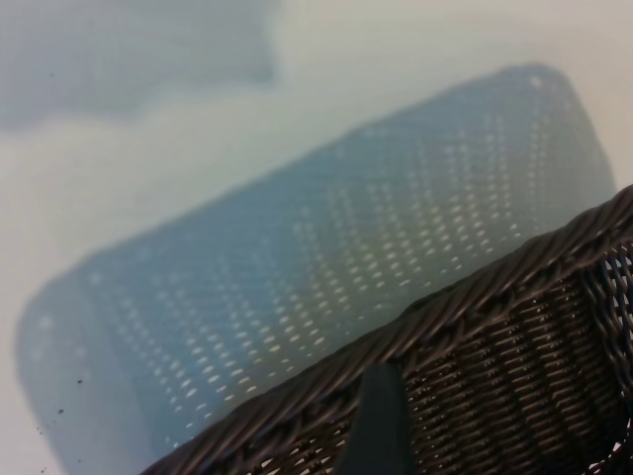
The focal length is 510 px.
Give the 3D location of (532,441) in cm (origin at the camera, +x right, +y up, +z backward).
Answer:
(13.8, -14.3, -33.9)

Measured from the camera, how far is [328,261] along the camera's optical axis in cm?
33.3

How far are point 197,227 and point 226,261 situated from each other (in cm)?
2.8

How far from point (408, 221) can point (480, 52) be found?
0.124 metres

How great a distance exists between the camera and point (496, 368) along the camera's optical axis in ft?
1.102

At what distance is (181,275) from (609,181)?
0.315 metres

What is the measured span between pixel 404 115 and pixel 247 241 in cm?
13.5

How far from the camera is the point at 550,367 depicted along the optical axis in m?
0.342

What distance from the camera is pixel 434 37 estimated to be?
341 mm

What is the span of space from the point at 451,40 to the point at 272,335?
22.8 centimetres

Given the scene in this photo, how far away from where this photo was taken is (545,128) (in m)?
0.366

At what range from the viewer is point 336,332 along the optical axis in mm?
336

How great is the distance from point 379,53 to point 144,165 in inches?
6.45

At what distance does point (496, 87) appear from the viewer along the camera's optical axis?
0.354 m

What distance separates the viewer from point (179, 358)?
0.314 m

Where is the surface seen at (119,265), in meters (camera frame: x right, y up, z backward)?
(-0.119, -0.024, -0.299)

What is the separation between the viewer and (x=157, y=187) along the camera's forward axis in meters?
0.302

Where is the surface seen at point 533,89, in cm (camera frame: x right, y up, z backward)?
(14.8, 9.4, -36.0)
